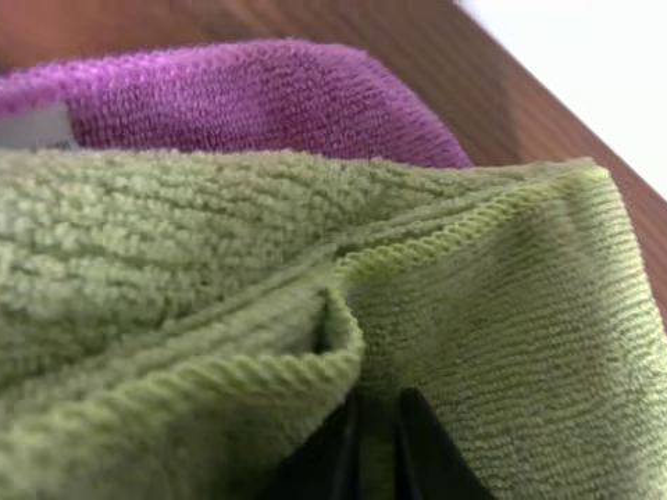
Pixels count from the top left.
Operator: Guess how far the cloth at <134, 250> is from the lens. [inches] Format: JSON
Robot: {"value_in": 3.1}
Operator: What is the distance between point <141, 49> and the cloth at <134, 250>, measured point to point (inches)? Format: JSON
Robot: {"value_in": 3.6}
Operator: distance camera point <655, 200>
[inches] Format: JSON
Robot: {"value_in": 9.1}
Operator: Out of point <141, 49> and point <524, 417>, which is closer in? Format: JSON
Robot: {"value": "point <524, 417>"}
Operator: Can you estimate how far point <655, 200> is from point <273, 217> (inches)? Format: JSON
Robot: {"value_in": 9.2}
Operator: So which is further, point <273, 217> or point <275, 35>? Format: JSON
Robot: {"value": "point <275, 35>"}
